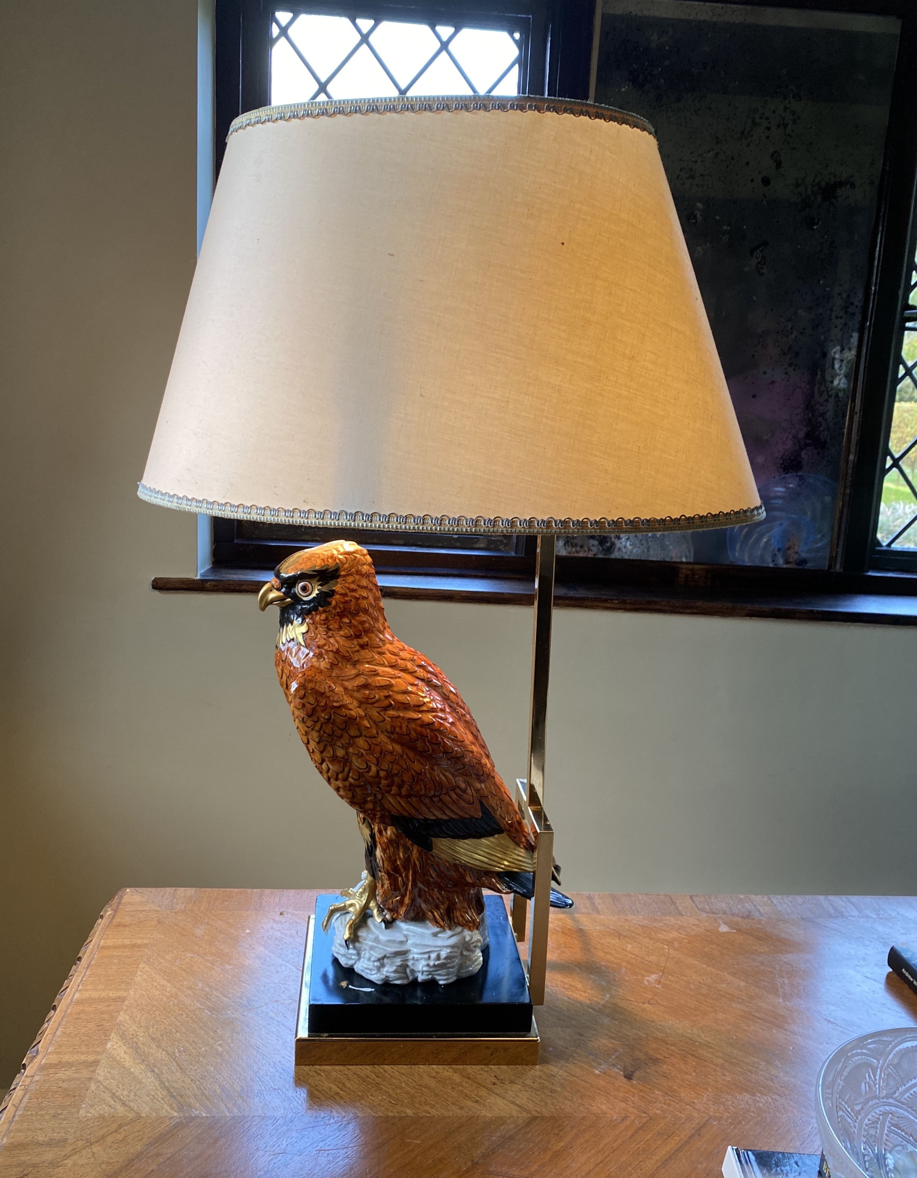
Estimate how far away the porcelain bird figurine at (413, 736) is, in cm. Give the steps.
Endpoints: (341, 540), (454, 927)
Physical size ≈ 34.3 cm
Size in pixels = √((454 - 341)² + (927 - 540)²) = 403 px
Focal length ≈ 910 px
Distance from the camera = focal length · physical size / size in pixels = 910 · 34.3 / 403 = 77.5 cm
